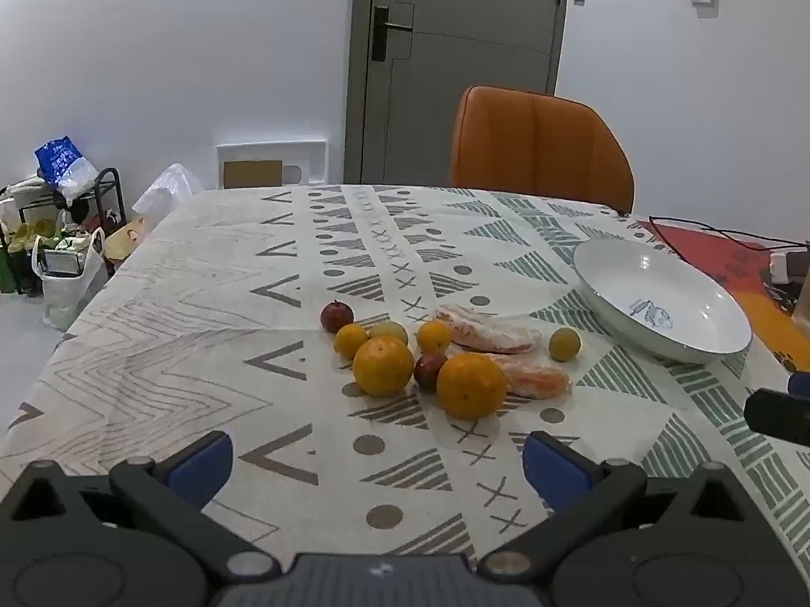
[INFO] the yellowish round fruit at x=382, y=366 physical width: 3.8 cm
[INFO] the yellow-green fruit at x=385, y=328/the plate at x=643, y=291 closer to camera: The yellow-green fruit
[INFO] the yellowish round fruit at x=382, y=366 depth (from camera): 27.2 cm
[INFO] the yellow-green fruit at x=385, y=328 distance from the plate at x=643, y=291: 31.1 cm
